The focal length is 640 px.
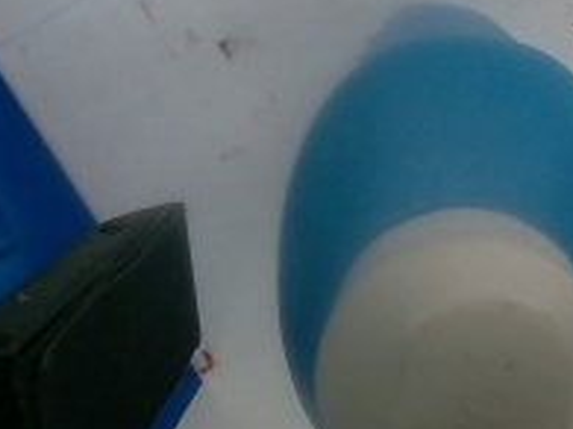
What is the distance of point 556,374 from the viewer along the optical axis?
6.1cm

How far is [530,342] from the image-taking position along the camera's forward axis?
6.0 centimetres

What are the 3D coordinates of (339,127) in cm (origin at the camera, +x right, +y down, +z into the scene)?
(0.8, -1.3, 9.2)

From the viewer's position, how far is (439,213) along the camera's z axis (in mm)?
75

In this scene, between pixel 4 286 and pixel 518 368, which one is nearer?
pixel 518 368

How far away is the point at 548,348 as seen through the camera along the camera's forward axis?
0.198 feet

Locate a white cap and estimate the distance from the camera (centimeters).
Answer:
(465,392), 6.3 centimeters

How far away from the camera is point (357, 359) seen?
69 millimetres

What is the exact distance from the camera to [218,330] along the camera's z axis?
287 millimetres

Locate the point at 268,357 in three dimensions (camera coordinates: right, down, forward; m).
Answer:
(-0.006, 0.062, 0.287)

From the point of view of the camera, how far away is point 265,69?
0.812 ft

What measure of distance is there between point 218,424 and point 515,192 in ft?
0.827

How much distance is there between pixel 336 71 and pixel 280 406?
151 mm

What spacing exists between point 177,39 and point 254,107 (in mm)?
38

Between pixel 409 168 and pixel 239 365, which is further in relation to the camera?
pixel 239 365

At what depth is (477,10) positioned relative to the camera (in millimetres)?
225

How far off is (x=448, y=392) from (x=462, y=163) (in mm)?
30

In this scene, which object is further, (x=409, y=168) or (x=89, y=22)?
(x=89, y=22)
